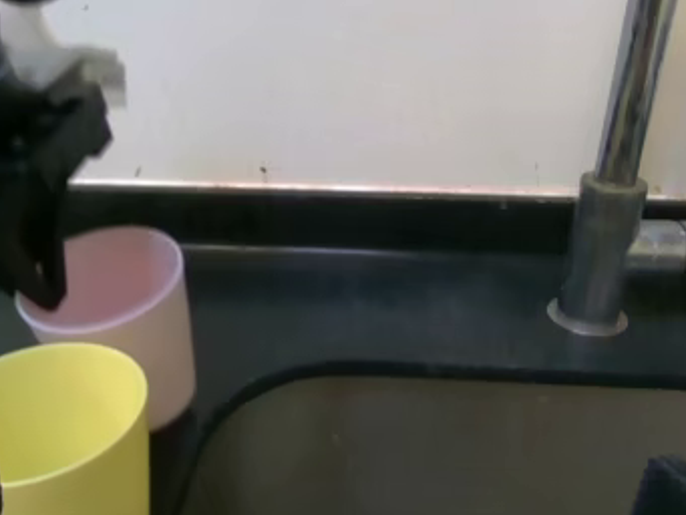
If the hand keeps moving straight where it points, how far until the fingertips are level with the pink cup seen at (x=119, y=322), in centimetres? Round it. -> Still 16 centimetres.
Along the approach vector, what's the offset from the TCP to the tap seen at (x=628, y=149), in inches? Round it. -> Approximately 11 inches.
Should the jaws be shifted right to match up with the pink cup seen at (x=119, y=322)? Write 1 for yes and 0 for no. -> 0
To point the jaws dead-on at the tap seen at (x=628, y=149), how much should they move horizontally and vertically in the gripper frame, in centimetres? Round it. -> The gripper should go 16 centimetres right and 5 centimetres down.
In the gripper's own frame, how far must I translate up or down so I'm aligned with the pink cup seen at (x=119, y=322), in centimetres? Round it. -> It's 9 centimetres down in the gripper's frame.
